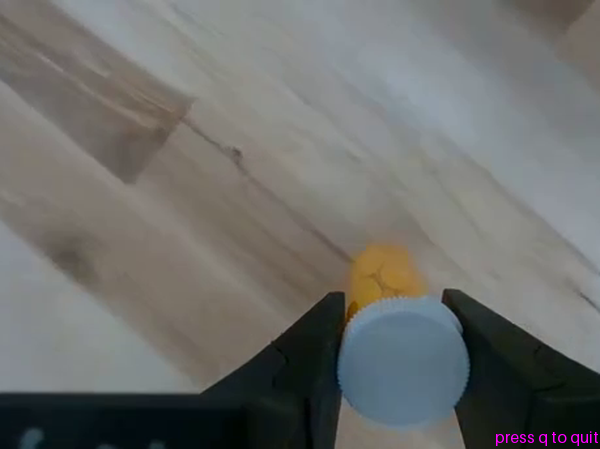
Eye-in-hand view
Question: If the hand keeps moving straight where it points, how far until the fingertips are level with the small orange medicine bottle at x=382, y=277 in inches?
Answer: 0.3 inches.

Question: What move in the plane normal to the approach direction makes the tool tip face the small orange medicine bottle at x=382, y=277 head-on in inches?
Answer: 0.1 inches left; 0.2 inches up.

